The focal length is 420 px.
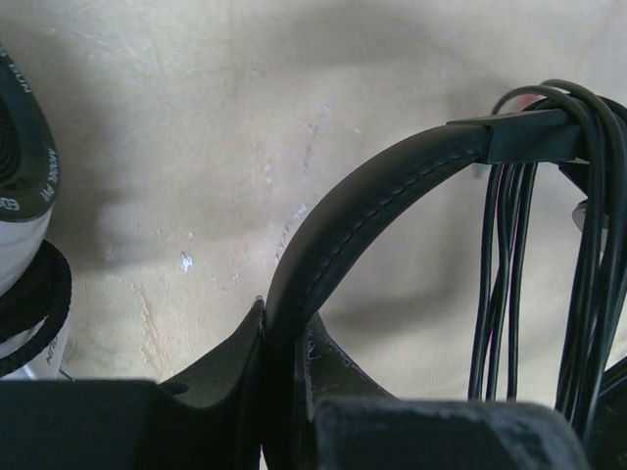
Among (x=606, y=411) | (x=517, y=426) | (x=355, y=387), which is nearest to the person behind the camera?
(x=517, y=426)

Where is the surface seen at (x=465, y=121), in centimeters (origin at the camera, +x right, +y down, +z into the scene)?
(4.1, -3.0, 11.3)

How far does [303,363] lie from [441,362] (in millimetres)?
180

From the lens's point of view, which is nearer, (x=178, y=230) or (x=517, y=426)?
(x=517, y=426)

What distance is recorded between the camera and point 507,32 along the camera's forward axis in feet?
0.611

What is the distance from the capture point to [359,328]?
0.724ft

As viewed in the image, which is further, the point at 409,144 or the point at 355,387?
the point at 409,144

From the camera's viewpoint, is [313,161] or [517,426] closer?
[517,426]

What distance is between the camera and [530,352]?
0.862 feet

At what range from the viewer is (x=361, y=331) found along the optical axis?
0.222m

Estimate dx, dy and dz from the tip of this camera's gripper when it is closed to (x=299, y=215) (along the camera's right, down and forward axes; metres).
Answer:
(0.002, -0.035, 0.042)

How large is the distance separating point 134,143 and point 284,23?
0.242ft

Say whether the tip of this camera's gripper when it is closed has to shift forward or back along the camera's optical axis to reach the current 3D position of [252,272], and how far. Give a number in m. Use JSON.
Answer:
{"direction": "forward", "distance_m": 0.046}

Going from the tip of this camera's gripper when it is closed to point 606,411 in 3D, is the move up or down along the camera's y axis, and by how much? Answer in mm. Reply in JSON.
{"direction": "down", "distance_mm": 39}

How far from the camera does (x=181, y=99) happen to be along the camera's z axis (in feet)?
0.528

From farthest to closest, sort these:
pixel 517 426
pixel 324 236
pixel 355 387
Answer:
pixel 324 236 > pixel 355 387 > pixel 517 426

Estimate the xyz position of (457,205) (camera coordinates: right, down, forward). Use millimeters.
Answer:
(72, -15, 210)

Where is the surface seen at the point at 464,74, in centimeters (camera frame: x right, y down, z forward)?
(6.7, -7.1, 18.8)

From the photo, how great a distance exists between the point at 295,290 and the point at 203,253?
0.092m

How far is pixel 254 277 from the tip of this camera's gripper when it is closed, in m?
0.051

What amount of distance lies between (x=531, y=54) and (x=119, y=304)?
0.217 meters

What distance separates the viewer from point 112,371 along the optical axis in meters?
0.192

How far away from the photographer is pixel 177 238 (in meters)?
0.179

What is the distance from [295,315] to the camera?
0.346ft

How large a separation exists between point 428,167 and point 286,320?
51 millimetres

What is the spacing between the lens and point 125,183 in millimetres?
166

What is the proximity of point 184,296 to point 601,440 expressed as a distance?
0.173m
